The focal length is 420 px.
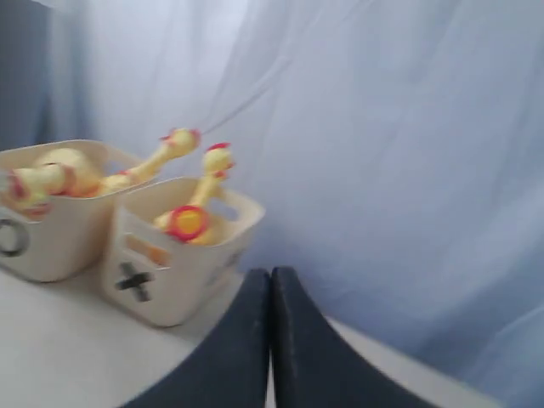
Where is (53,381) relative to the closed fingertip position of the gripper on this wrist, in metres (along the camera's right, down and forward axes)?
(-0.247, 0.190, 0.361)

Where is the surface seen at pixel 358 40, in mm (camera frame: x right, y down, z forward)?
(162, -271, 781)

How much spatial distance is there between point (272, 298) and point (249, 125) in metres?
0.796

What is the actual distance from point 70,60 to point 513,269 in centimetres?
108.4

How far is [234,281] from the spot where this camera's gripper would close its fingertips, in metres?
0.701

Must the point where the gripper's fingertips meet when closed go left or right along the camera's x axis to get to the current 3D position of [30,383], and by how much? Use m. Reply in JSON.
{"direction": "left", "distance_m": 0.266}

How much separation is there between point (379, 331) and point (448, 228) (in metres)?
0.262

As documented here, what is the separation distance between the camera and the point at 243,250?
28.93 inches

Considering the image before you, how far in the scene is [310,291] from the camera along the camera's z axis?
91.0cm

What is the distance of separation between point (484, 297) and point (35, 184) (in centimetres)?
78.9

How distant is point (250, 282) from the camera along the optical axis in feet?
0.344

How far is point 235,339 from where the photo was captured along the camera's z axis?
3.12 inches

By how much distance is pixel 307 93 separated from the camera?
2.713ft

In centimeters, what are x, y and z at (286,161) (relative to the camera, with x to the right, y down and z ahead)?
(3.2, -5.1, 86.6)

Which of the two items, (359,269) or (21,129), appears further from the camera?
(21,129)

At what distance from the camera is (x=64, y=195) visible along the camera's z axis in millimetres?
605

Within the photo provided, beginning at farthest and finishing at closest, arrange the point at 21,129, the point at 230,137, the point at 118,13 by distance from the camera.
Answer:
the point at 21,129 > the point at 118,13 > the point at 230,137

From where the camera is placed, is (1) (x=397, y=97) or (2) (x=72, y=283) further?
(1) (x=397, y=97)

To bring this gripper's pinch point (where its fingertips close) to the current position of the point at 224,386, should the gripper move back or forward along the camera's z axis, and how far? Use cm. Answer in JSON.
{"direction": "back", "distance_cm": 5.7}

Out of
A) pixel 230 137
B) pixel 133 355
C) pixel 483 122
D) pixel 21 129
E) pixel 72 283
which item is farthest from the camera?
pixel 21 129

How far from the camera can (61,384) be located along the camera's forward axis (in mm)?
480

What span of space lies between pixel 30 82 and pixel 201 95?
0.559 metres

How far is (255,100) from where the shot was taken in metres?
0.863

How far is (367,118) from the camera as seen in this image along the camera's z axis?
80.0 cm

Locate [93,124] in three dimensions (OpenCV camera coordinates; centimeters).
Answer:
(-43.3, -15.1, 103.2)

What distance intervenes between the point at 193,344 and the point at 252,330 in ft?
1.887

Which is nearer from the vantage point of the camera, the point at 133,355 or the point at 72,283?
the point at 133,355
